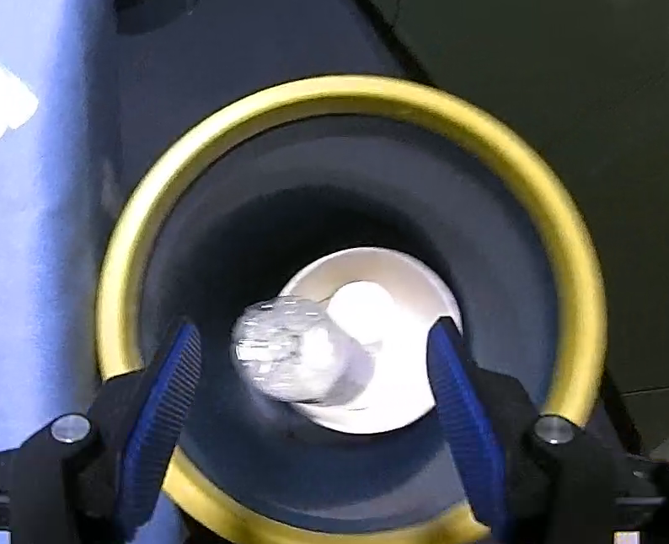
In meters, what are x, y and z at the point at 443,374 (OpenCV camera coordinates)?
(0.023, 0.022, 0.109)

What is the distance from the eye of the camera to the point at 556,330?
9.49 inches

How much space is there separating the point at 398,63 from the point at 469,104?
252mm

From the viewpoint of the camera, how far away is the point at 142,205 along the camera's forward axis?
0.225 m

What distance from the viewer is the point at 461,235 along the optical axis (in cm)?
30.7

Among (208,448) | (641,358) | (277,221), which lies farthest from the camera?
(641,358)

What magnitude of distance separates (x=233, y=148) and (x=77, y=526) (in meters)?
0.213

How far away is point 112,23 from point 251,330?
0.703 feet

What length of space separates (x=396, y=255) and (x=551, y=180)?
0.152 metres

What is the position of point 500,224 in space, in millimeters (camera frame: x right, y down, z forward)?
(91, -24, 272)

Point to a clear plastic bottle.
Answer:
(291, 358)

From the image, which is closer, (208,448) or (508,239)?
(208,448)

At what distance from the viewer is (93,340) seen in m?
0.206

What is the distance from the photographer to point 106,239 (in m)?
0.229

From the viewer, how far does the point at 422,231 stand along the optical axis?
33.2 cm

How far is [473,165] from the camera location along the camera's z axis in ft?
0.857

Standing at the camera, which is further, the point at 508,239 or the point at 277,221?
the point at 277,221

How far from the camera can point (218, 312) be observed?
300mm
